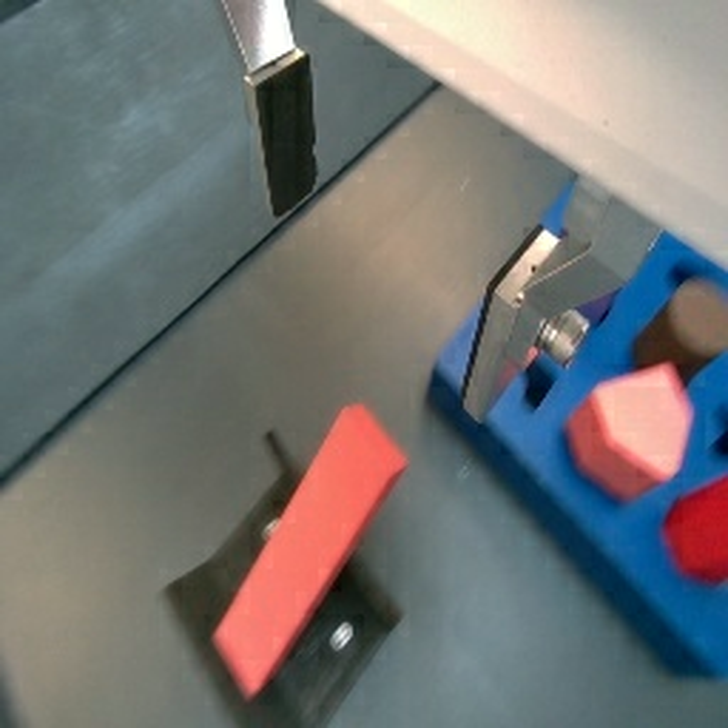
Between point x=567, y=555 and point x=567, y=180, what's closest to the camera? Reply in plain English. Point x=567, y=555 sits closer.
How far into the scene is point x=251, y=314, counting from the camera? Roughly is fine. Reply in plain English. About 0.41 m.
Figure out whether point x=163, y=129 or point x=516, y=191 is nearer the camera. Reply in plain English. Point x=163, y=129 is in front.
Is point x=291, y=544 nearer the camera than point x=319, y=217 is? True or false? True
